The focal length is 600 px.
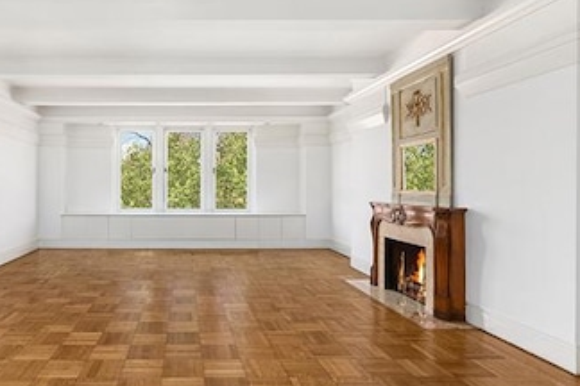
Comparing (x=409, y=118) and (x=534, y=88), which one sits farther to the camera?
(x=409, y=118)

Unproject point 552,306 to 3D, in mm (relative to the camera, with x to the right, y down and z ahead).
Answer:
(1752, 777, 4537)

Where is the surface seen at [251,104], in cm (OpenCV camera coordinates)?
(-64, -143, 966)

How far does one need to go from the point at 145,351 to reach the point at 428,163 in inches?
138

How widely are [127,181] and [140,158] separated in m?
0.52

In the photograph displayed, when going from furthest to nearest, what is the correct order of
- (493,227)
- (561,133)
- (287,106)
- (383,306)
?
1. (287,106)
2. (383,306)
3. (493,227)
4. (561,133)

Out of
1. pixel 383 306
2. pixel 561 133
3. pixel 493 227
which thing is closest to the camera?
pixel 561 133

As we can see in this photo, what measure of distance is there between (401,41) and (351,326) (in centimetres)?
330

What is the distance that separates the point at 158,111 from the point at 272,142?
241 cm

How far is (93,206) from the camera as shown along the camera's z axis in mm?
11257

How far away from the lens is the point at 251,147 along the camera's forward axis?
12.0 m

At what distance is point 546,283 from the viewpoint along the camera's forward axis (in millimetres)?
4610

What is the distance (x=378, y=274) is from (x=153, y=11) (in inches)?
166

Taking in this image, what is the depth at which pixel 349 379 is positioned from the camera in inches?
154

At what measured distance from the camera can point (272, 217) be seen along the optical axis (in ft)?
38.4

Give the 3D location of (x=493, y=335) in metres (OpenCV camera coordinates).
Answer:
(1.60, 1.15, 5.26)

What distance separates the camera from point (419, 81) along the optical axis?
6609 millimetres

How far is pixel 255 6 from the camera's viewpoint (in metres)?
4.95

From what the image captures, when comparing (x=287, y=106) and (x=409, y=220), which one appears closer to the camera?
(x=409, y=220)

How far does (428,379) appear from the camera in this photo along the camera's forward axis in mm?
3994

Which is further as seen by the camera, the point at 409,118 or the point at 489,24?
the point at 409,118

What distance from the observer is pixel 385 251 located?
7340 millimetres

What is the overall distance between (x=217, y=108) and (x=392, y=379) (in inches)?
300
